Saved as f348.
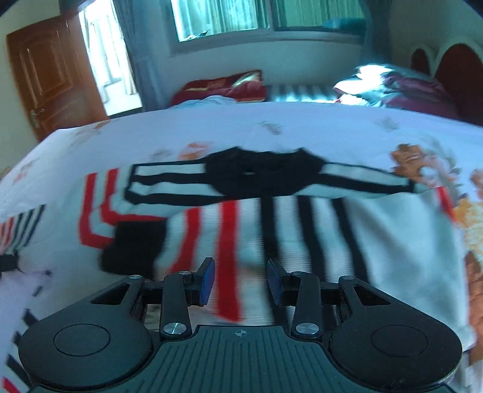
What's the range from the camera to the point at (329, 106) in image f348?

16.5 inches.

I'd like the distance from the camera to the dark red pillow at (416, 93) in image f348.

24.6 inches.

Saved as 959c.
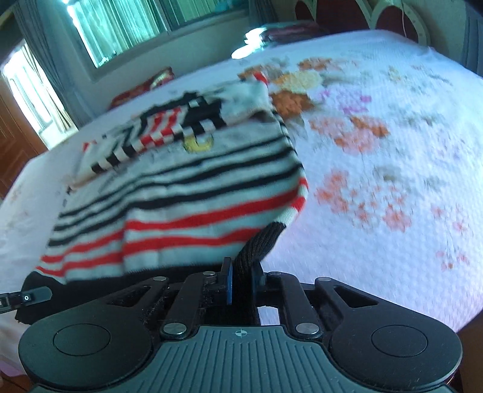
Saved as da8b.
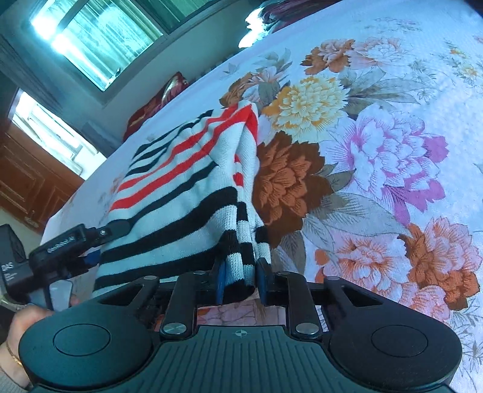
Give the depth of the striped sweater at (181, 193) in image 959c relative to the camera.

10.9 inches.

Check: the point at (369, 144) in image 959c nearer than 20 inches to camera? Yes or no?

Yes.

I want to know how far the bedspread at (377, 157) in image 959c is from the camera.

9.3 inches.

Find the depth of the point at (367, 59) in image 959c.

17.3 inches.

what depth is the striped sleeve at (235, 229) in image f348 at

8.1 inches.

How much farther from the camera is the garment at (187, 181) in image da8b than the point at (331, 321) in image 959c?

6.1 inches.

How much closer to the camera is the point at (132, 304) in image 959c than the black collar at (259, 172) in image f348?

8.1 inches.

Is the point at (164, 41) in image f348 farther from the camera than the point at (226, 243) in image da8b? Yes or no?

Yes.

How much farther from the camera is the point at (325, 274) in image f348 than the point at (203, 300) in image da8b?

2.9 inches.

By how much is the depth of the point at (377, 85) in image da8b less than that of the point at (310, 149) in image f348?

4.6 inches.

